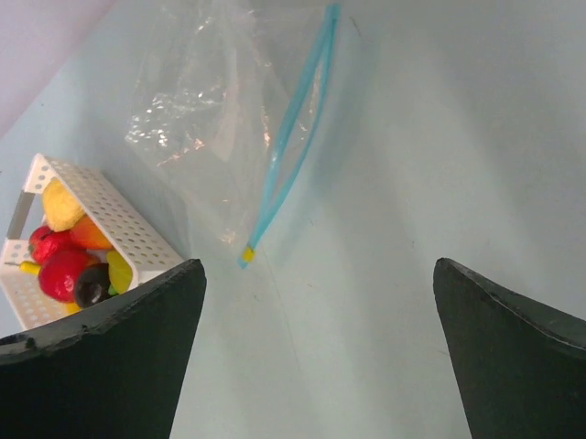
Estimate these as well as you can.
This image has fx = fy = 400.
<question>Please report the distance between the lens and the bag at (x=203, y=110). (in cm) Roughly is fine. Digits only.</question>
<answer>48</answer>
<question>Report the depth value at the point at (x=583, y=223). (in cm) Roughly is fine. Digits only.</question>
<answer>26</answer>
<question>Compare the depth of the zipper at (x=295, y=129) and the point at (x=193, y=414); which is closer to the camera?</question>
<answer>zipper at (x=295, y=129)</answer>
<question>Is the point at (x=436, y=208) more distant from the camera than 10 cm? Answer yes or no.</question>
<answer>Yes.</answer>
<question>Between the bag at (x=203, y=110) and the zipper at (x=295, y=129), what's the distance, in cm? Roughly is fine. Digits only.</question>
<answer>14</answer>
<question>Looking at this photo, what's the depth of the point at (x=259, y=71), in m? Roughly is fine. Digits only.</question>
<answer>0.44</answer>
